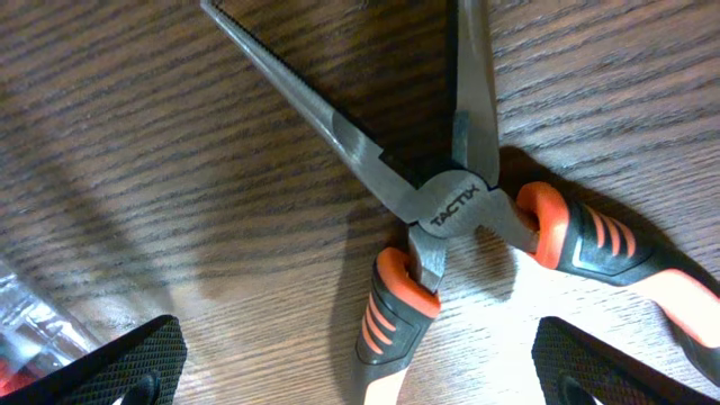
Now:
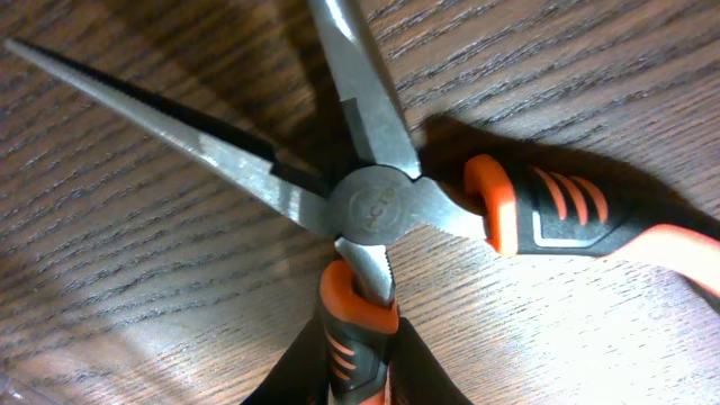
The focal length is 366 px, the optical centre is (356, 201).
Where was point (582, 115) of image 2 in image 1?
[617, 153]
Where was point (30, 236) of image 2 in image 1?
[125, 187]
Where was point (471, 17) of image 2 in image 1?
[543, 59]
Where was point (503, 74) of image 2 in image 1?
[559, 109]
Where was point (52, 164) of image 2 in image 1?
[163, 127]
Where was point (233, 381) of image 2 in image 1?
[264, 349]
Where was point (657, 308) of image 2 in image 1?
[652, 335]
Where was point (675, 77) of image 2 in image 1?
[699, 133]
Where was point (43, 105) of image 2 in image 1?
[171, 75]
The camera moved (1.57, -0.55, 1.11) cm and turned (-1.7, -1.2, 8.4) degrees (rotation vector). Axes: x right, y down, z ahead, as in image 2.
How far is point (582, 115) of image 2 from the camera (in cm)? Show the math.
In image 1: (617, 153)
Lens distortion: small
With the camera's turn undone = (617, 153) rotated by (1.7, 1.2, -8.4) degrees = (619, 102)
Disparity in x = 619 − 582 = 37 px
Pixels from centre = 619 − 356 = 263 px
Depth = (focal length × move right − pixels from centre × move ahead) / disparity = (366 × 1.57 − 263 × 1.11) / 37 = (574.62 − 291.93) / 37 = 282.69 / 37 = 7.6 cm
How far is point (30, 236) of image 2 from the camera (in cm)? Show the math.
In image 1: (125, 187)
Lens distortion: small
With the camera's turn undone = (125, 187) rotated by (1.7, 1.2, -8.4) degrees = (135, 209)
Disparity in x = 135 − 30 = 105 px
Pixels from centre = 135 − 356 = -221 px
Depth = (focal length × move right − pixels from centre × move ahead) / disparity = (366 × 1.57 − (-221) × 1.11) / 105 = (574.62 − (-245.31)) / 105 = 819.93 / 105 = 7.8 cm
